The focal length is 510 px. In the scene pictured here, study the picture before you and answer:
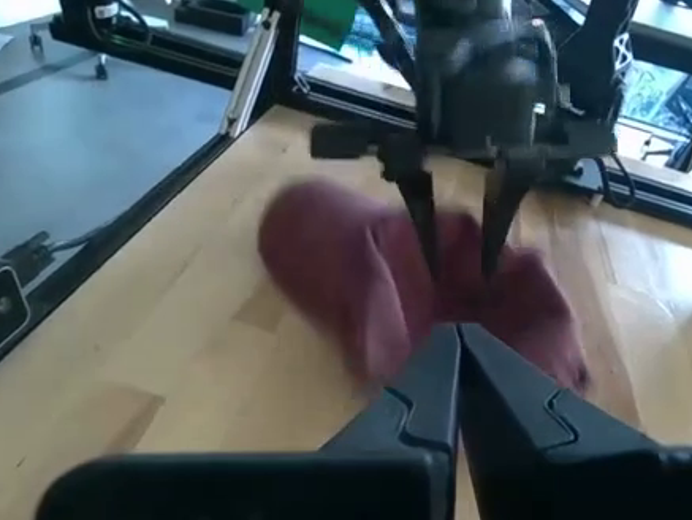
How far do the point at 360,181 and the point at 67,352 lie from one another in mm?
318

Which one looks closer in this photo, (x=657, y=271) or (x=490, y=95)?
(x=490, y=95)

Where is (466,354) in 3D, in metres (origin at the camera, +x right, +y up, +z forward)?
(0.021, -0.016, 0.087)

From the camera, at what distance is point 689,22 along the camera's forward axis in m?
1.07

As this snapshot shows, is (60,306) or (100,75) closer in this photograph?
(60,306)

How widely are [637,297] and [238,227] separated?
1.256 ft

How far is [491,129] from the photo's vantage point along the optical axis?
25.2cm

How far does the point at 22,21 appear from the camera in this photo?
362.0 cm

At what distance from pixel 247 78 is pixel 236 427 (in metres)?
0.42

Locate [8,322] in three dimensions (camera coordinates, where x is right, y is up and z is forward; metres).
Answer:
(-0.188, -0.035, 0.316)

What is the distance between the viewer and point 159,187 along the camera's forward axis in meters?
0.48

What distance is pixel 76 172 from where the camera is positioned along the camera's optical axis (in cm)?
238.1

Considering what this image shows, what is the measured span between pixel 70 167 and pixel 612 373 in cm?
249.4

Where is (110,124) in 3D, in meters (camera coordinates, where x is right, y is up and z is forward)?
(-1.163, 0.678, 2.736)

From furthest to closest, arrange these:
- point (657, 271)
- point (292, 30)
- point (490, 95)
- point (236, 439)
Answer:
point (292, 30)
point (657, 271)
point (236, 439)
point (490, 95)

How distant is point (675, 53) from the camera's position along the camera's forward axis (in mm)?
924

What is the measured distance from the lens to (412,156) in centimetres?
29.1

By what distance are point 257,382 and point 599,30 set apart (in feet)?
1.56

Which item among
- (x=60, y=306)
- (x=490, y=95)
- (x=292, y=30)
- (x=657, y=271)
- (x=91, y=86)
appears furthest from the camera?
(x=91, y=86)

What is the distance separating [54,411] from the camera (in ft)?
0.99

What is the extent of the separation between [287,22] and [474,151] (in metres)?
0.44

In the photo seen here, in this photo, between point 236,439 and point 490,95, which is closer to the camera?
point 490,95

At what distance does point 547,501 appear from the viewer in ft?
0.18
